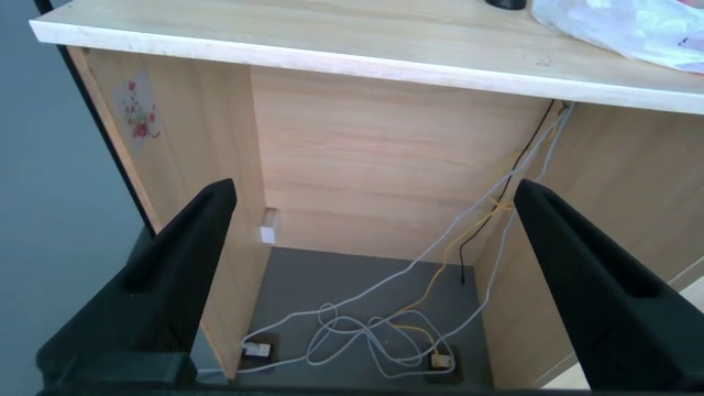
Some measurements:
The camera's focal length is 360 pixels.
> Can you tell how far the surface at (202, 176) is from the camera?
Approximately 67 centimetres
> What depth does the camera see the surface at (373, 327) at?
Approximately 117 centimetres
> What's the camera depth reading for the counter at (329, 55)?
Approximately 32 centimetres
> Of the surface at (209, 373) and the surface at (283, 220), which lies nearer to the camera?
The surface at (209, 373)
> Depth estimate for the surface at (331, 179), please.
Approximately 110 centimetres
> farther from camera: the surface at (488, 362) or the surface at (168, 17)?
The surface at (488, 362)
> need distance the surface at (209, 373) to the surface at (202, 176)
Approximately 64 centimetres
